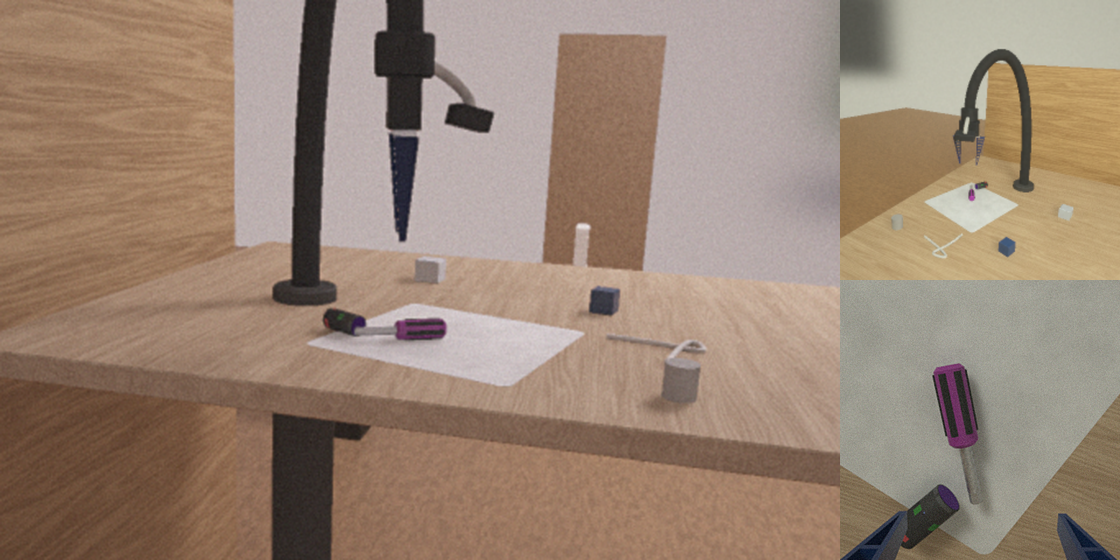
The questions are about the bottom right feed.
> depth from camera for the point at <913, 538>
~24.3cm
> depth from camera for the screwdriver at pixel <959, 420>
~22.5cm
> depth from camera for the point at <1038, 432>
~24.8cm
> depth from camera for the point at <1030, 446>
~25.1cm
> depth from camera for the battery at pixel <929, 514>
~23.8cm
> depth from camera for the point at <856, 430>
~25.4cm
